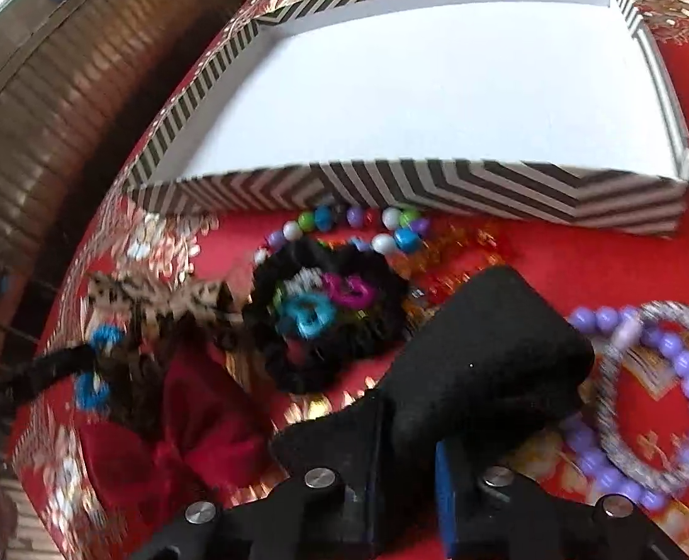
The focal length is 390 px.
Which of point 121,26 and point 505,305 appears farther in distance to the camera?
point 121,26

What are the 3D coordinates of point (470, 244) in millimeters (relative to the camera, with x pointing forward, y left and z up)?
(152, -51, 15)

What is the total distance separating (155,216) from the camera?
0.280 m

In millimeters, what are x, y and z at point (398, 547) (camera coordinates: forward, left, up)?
(113, -16, -94)

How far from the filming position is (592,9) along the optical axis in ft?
0.629

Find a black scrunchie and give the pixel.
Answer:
(326, 324)

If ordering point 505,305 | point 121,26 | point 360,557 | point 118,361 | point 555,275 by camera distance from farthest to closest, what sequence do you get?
point 121,26, point 118,361, point 555,275, point 505,305, point 360,557

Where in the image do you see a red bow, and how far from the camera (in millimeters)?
(168, 443), 152 millimeters

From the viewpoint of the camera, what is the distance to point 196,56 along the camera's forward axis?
0.564 meters

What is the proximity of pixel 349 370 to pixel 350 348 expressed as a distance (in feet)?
0.038

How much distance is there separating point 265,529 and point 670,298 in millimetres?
150

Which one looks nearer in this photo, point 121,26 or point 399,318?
point 399,318

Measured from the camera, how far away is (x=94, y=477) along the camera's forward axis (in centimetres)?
14.7

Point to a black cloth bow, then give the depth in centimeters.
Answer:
(458, 368), 9.8 centimeters

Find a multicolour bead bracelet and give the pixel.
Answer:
[368, 223]

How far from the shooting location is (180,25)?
1.694ft

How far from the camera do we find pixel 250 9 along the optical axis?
0.436 metres

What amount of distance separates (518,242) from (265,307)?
0.105 meters

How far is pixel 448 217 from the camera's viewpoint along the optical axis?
160 mm

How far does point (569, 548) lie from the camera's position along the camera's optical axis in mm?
53

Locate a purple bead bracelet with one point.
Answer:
[684,380]

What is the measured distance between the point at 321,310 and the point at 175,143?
0.226 metres
